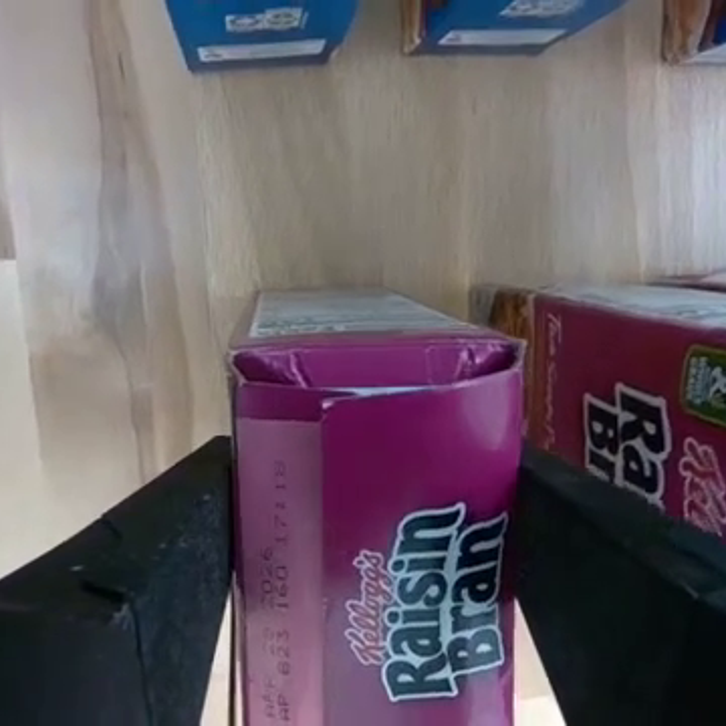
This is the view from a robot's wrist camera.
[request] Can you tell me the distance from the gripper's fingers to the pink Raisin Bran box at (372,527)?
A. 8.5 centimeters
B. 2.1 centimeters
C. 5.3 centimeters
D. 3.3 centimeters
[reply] B
